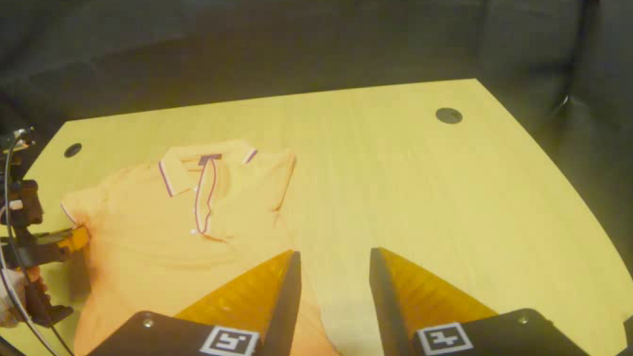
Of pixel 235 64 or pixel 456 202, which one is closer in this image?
pixel 456 202

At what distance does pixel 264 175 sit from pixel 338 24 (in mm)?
374

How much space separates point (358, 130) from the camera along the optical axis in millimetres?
550

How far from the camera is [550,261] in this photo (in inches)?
11.56

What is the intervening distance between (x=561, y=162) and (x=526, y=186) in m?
0.37

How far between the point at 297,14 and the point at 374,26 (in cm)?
16.3

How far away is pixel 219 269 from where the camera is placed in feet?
1.16

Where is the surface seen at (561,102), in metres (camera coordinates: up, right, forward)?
(0.181, 0.622, 0.563)

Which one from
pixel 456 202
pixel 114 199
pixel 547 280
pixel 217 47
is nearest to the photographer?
pixel 547 280

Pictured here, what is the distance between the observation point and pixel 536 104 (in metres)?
0.61

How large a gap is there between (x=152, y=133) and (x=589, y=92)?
3.334ft

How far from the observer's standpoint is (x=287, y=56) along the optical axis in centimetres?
59.2

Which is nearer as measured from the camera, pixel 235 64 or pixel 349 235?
pixel 349 235

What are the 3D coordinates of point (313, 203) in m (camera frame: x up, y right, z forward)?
(-0.041, -0.004, 0.431)

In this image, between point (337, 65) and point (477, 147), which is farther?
point (337, 65)

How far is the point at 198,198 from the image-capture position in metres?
0.43

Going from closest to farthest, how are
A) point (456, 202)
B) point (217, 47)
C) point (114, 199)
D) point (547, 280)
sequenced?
point (547, 280) < point (456, 202) < point (114, 199) < point (217, 47)

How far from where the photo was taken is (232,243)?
380mm

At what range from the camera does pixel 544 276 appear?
0.926ft

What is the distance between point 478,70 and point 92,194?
2.947 ft

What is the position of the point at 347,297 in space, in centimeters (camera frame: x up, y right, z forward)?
(-15.6, 3.3, 32.0)

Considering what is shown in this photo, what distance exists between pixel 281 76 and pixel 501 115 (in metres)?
0.48

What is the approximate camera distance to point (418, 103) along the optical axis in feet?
1.94
